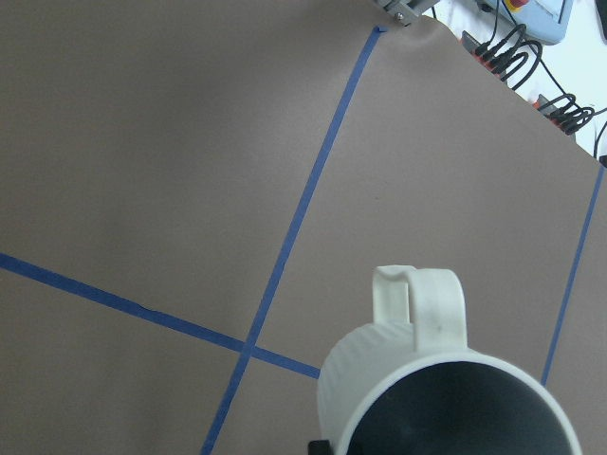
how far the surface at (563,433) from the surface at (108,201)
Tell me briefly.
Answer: Straight line: 32.9 centimeters.
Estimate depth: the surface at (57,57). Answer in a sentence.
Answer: The depth is 33.7 centimeters.
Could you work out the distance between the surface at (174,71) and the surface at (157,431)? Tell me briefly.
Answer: Looks like 30.1 centimeters.
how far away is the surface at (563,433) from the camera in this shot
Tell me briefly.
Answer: About 15.5 centimeters from the camera.
